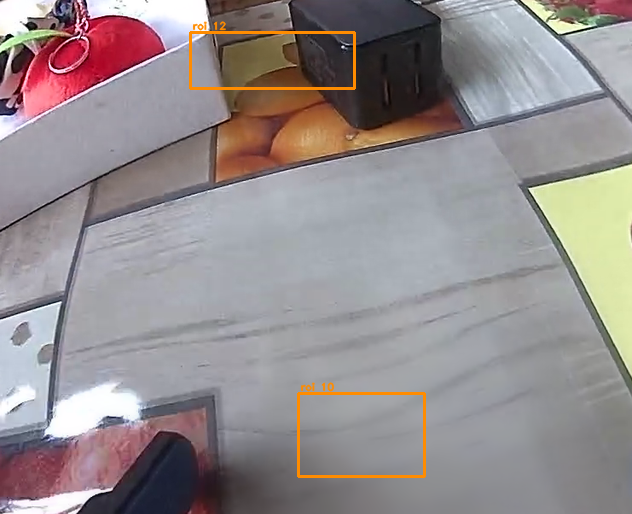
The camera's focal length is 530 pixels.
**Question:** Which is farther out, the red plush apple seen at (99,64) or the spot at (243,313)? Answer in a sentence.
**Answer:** Seen from the camera, of the red plush apple seen at (99,64) and the spot at (243,313) the further one is the red plush apple seen at (99,64).

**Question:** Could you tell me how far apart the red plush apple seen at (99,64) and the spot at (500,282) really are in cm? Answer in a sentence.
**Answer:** Measured point to point, the red plush apple seen at (99,64) and the spot at (500,282) are 16.5 cm apart.

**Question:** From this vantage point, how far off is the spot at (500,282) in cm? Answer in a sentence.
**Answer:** The spot at (500,282) is at a depth of 13.3 cm.

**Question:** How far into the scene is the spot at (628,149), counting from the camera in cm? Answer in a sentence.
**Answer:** Relative to the camera, the spot at (628,149) sits at a depth of 15.3 cm.

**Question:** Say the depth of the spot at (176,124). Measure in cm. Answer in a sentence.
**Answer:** The estimated depth of the spot at (176,124) from the camera is 19.9 cm.

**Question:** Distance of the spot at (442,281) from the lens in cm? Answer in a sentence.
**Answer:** The spot at (442,281) lies at roughly 13.7 cm from the camera.

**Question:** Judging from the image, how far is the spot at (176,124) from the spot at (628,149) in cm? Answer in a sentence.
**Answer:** Measured point to point, the spot at (176,124) and the spot at (628,149) are 16.7 cm apart.

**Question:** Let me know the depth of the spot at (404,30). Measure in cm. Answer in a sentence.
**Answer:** From where the picture was taken, the spot at (404,30) is about 16.7 cm away.

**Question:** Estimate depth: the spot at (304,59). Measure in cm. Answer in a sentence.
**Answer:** The distance from the camera to the spot at (304,59) is 21.4 cm.

